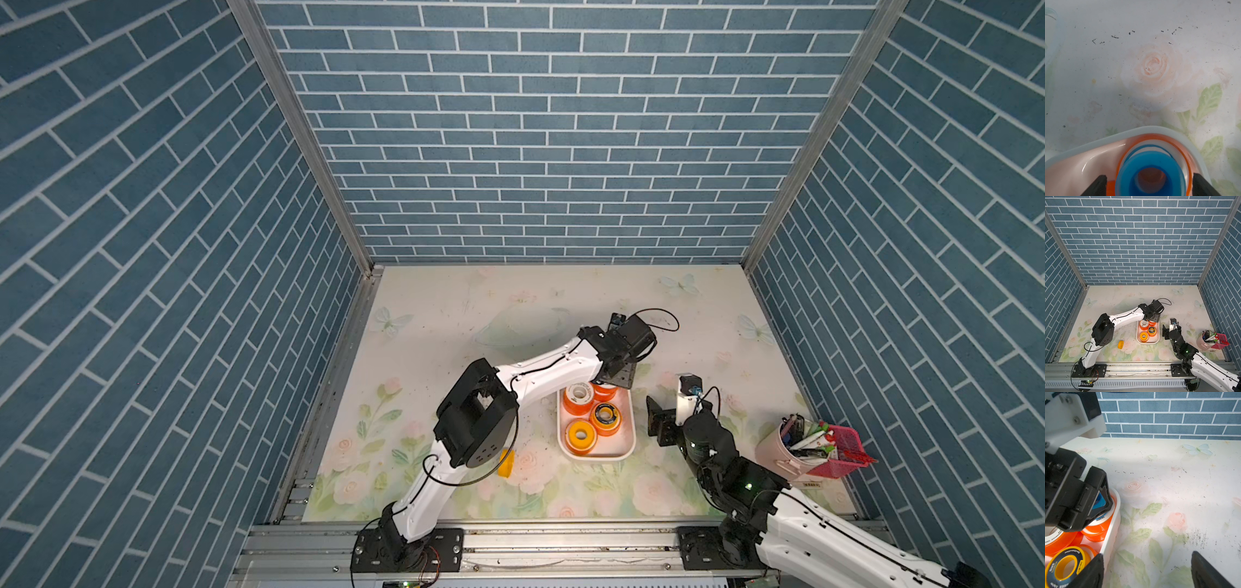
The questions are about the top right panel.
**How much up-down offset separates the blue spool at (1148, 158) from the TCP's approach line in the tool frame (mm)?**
Just 8 mm up.

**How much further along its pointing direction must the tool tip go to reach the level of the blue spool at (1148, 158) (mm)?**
Approximately 9 mm.

